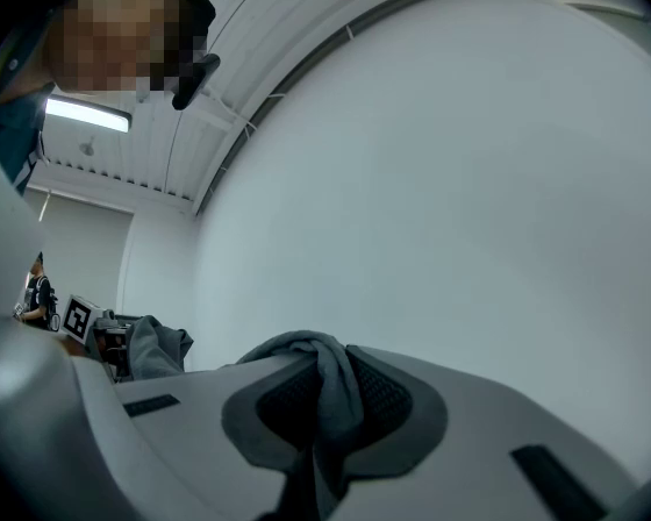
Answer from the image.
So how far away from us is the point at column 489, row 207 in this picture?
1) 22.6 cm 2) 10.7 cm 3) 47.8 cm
1
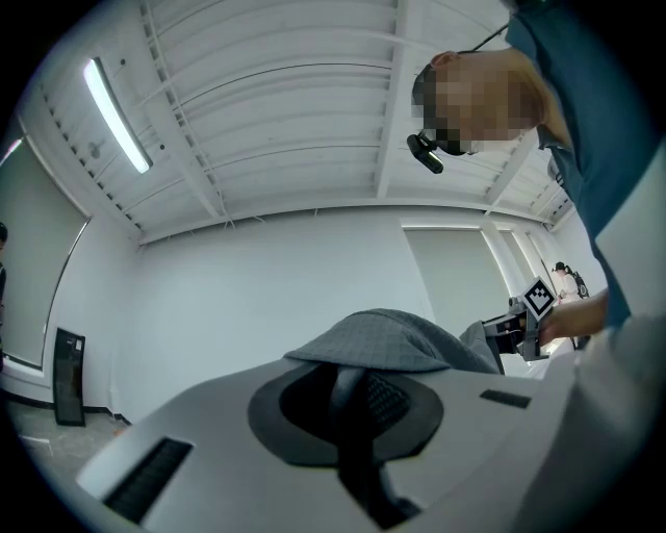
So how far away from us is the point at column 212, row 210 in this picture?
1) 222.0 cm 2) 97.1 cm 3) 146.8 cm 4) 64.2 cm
3
